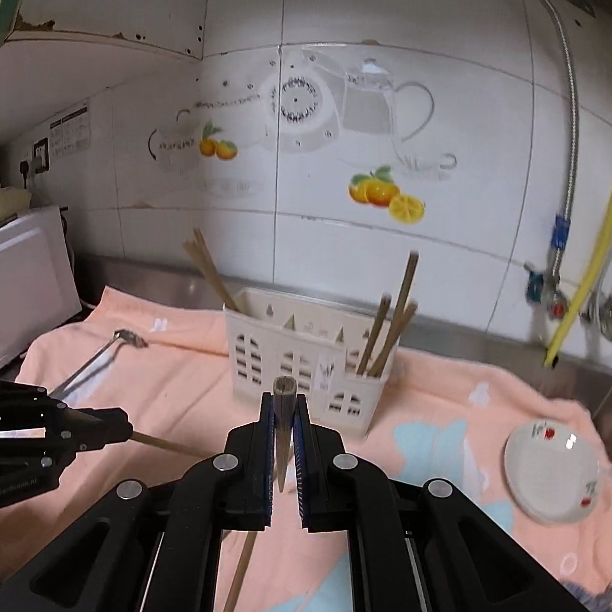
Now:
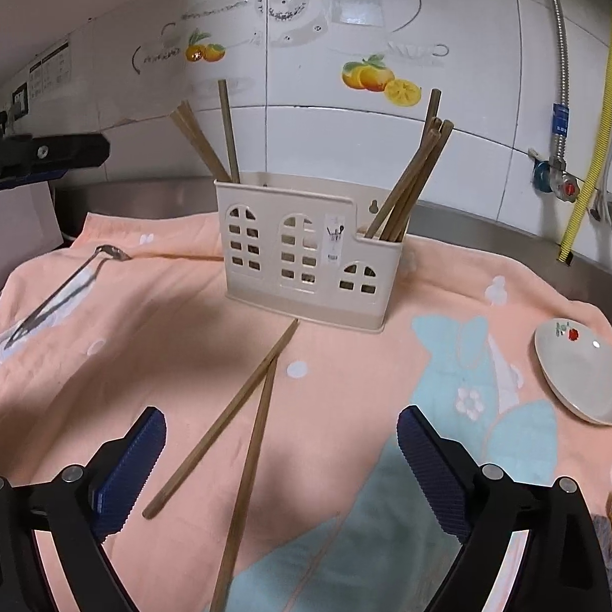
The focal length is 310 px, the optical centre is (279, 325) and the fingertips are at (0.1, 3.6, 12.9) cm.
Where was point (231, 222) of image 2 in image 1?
[237, 344]
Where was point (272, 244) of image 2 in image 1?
[272, 369]
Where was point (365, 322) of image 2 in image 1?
[351, 433]
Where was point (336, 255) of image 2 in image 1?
[327, 385]
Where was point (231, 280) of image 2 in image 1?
[236, 387]
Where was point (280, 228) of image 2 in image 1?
[280, 359]
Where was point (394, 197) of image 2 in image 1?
[377, 348]
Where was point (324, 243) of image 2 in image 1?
[317, 375]
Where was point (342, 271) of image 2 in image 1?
[331, 397]
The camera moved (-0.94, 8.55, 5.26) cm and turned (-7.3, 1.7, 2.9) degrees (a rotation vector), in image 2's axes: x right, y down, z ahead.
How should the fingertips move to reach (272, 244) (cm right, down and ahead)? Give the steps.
In image 1: (272, 369)
Lens distortion: small
Corrected for the turn = (272, 369) rotated by (7.3, -1.7, -2.9) degrees = (264, 330)
Shift in y = 330 - 244 = 86 px
Pixels from centre = 330 - 325 = 5 px
Depth = (focal length * move down - pixels from centre * move ahead) / shift = (310 * 8.55 - 5 * 5.26) / 86 = (2650.5 - 26.3) / 86 = 2624.2 / 86 = 30.5 cm
Right of the camera: about -0.7 cm
Down from the camera: about -8.2 cm
Offset = (right, down, depth) - fingertips = (-0.7, -8.2, 30.5) - (0.1, 3.6, 12.9) = (-0.8, -11.8, 17.6) cm
Between the fingers? no
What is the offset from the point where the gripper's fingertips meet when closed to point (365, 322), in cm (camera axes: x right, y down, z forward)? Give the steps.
In image 1: (351, 433)
Lens distortion: too large to triangulate
Depth by eye: about 32.1 cm
Right of the camera: about 9.2 cm
Down from the camera: about -0.3 cm
Offset = (right, down, depth) - fingertips = (9.2, -0.3, 32.1) - (0.1, 3.6, 12.9) = (9.1, -3.9, 19.2) cm
Between the fingers? no
